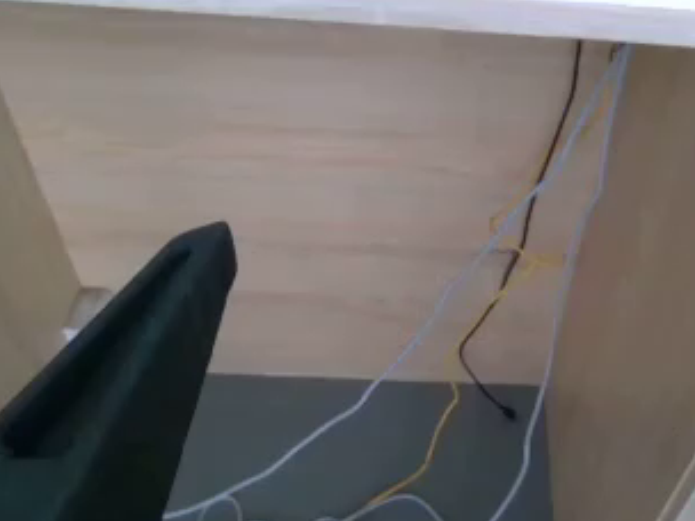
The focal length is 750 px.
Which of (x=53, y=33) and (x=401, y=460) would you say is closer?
(x=53, y=33)

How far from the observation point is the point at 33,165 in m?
1.064

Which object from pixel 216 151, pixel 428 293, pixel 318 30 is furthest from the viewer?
pixel 428 293

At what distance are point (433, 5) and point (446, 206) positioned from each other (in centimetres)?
72.2

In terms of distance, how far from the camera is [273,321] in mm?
1228

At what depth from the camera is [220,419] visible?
127.7 cm

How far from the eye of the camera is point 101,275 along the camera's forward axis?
120.2 centimetres

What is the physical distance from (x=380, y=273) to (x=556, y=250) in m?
0.257

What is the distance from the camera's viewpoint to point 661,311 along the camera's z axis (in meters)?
0.668

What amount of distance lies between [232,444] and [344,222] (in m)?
0.427

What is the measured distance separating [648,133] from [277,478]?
0.770m

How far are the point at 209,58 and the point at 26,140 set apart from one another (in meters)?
0.283

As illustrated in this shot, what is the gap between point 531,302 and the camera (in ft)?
3.655

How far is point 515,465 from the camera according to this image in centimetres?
117.3

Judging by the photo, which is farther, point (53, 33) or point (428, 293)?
point (428, 293)

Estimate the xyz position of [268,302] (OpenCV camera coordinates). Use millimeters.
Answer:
(-113, 65, 1197)

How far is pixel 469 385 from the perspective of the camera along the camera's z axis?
127.2 cm

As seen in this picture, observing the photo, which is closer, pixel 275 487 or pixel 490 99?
pixel 490 99

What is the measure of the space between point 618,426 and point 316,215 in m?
0.487

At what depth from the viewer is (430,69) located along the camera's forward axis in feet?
2.874

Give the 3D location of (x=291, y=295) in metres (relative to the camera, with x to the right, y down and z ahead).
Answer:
(-0.078, 0.054, 1.182)

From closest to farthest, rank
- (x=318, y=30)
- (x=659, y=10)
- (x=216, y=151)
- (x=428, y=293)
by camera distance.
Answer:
(x=659, y=10) < (x=318, y=30) < (x=216, y=151) < (x=428, y=293)

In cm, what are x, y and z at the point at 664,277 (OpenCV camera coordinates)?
(29.4, 1.6, 67.2)
